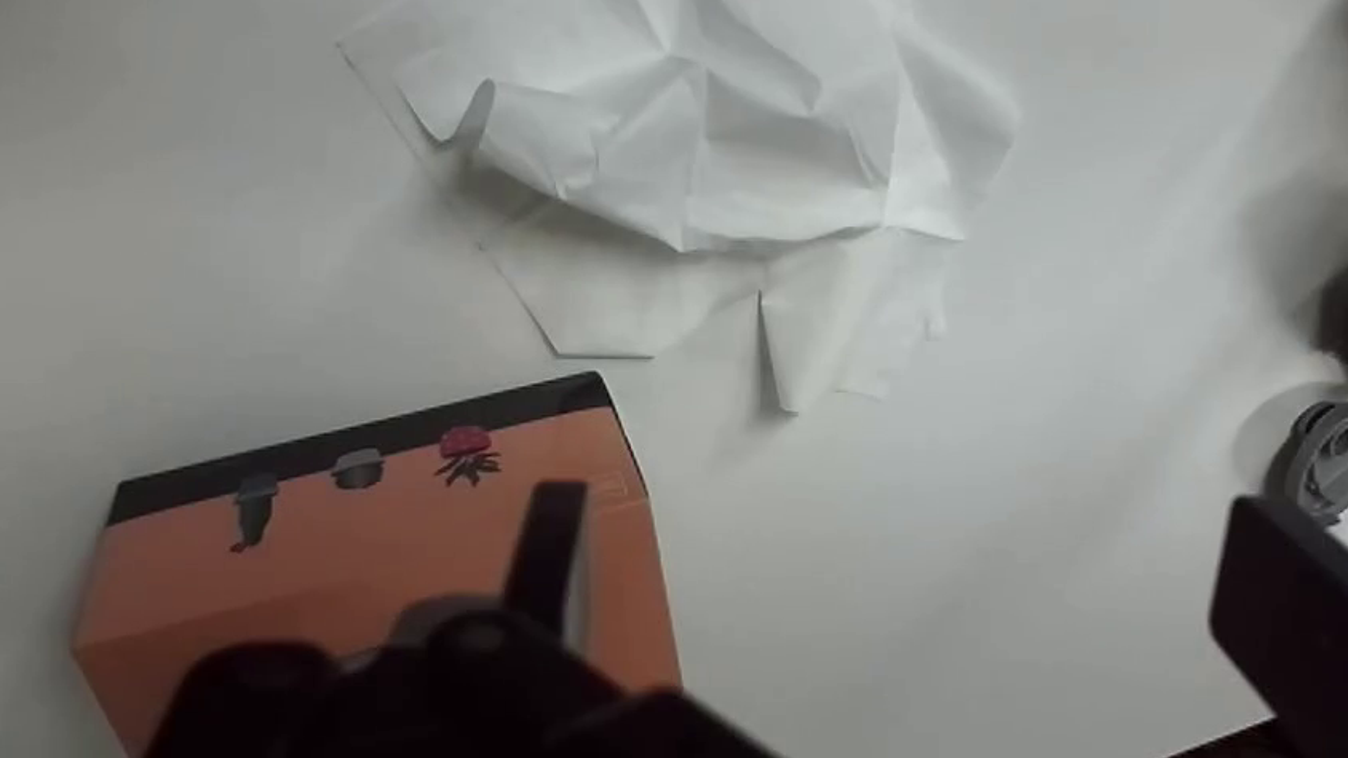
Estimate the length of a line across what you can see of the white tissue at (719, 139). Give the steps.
Real size ≈ 22.7 cm
Edge pixels: (512, 287), (906, 6)
Apparent size = √((906 − 512)² + (287 − 6)²) = 484 px
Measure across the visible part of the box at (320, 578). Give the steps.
Real size ≈ 23.7 cm
Edge pixels: (79, 618), (652, 525)
Apparent size = √((652 − 79)² + (618 − 525)²) = 580 px
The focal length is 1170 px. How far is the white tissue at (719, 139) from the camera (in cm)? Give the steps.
Depth = focal length × real size ÷ apparent size = 1170 × 22.7 ÷ 484 = 54.9 cm
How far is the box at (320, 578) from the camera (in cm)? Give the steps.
Depth = focal length × real size ÷ apparent size = 1170 × 23.7 ÷ 580 = 47.8 cm
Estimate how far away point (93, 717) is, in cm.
62.5
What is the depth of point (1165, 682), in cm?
84.7
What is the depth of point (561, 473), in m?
0.520
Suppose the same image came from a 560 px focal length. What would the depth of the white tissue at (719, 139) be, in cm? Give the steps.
Depth = focal length × real size ÷ apparent size = 560 × 22.7 ÷ 484 = 26.3 cm
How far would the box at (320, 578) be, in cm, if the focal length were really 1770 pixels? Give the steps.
Depth = focal length × real size ÷ apparent size = 1770 × 23.7 ÷ 580 = 72.3 cm
